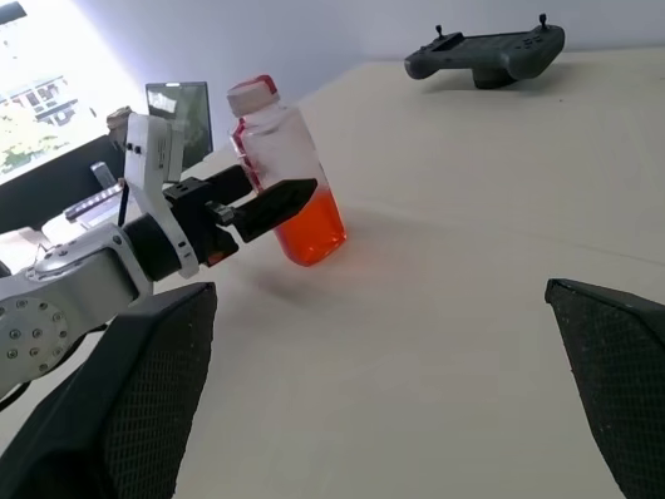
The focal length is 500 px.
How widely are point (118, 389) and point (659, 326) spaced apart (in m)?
0.08

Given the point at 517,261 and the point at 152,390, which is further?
the point at 517,261

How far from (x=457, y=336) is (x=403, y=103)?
0.44 m

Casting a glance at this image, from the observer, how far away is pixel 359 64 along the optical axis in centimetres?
89.6

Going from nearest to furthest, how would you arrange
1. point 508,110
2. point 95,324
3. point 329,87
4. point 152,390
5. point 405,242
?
point 152,390 → point 95,324 → point 405,242 → point 508,110 → point 329,87

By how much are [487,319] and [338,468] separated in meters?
0.13

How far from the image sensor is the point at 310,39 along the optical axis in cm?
93.8

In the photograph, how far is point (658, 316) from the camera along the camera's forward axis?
74 millimetres

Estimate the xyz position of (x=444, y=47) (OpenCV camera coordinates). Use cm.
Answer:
(14.6, -26.3, 63.7)

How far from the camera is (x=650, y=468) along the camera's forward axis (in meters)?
0.07

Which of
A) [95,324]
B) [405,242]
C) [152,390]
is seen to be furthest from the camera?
[405,242]

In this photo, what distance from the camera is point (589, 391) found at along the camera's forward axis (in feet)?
0.29

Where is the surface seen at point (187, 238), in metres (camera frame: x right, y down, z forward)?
(-0.104, -0.008, 0.356)

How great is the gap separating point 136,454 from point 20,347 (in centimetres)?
28.4

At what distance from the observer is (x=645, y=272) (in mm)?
296

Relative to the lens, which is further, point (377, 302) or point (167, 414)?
point (377, 302)

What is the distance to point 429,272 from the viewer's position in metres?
0.37

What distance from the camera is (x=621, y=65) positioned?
0.54m

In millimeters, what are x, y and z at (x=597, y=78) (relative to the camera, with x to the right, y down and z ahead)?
(291, -188, 535)

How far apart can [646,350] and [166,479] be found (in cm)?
7.3

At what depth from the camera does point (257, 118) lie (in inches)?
14.65
